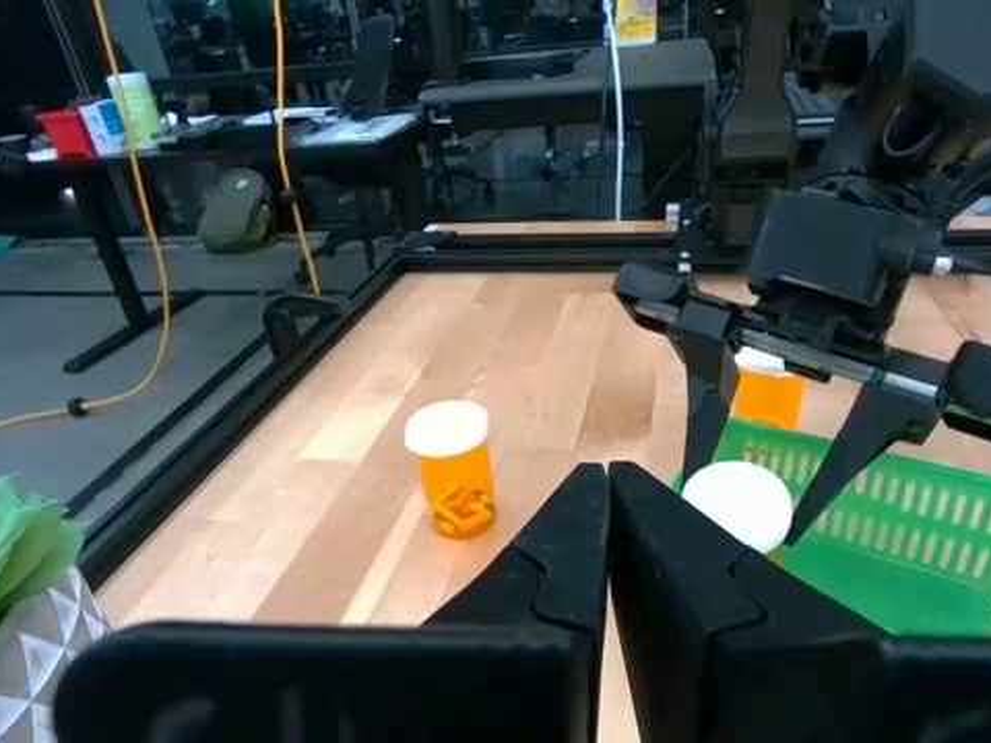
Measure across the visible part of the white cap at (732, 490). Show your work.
True size: about 4.4 cm
Opposite edges: (700, 469), (788, 528)
Size in the image = sqrt((788 - 700)^2 + (528 - 469)^2) = 106 px
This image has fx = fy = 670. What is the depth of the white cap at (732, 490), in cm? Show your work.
Depth = focal length * true size / size in the image = 670 * 4.4 / 106 = 27.8 cm
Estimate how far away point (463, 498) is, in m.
0.363
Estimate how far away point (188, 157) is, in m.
1.955
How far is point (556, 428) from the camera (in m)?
0.463
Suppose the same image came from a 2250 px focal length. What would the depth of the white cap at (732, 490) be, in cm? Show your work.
Depth = focal length * true size / size in the image = 2250 * 4.4 / 106 = 93.4 cm
